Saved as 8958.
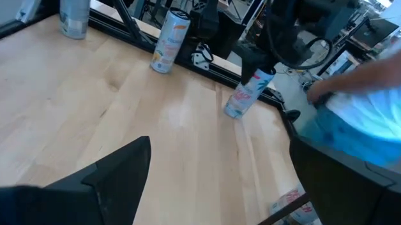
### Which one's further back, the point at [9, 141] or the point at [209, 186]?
the point at [209, 186]

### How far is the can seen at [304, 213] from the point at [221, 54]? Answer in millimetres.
approx. 2722mm

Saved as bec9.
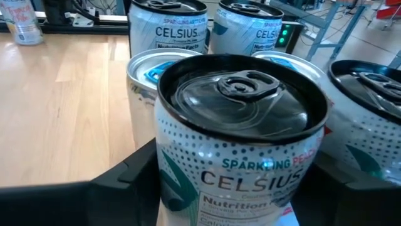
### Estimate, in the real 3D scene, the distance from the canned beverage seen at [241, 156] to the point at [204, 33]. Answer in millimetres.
approx. 116mm

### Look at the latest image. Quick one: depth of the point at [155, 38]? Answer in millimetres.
approx. 134mm

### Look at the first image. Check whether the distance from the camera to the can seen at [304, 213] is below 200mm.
no

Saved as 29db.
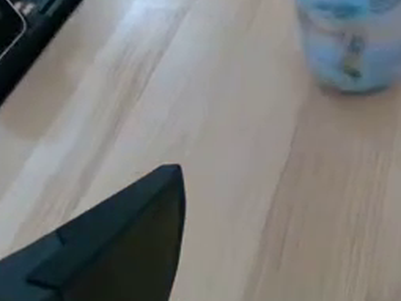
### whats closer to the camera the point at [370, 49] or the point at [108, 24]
the point at [370, 49]

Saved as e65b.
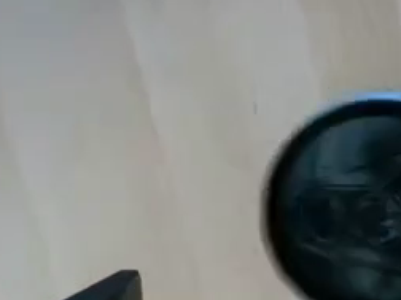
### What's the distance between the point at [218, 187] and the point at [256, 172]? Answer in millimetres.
approx. 23mm

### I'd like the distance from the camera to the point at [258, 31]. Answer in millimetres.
approx. 271mm

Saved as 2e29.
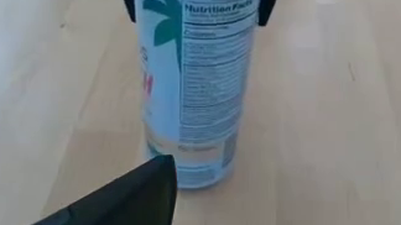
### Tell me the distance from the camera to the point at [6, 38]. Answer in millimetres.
approx. 378mm

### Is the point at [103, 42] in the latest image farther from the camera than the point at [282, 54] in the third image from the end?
yes

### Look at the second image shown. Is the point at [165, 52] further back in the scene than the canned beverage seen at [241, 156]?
yes

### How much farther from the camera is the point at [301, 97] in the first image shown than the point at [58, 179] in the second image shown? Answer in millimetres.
3109mm

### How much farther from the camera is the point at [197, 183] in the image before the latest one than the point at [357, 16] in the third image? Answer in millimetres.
86mm

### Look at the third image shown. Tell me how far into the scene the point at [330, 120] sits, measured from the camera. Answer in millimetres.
approx. 238mm

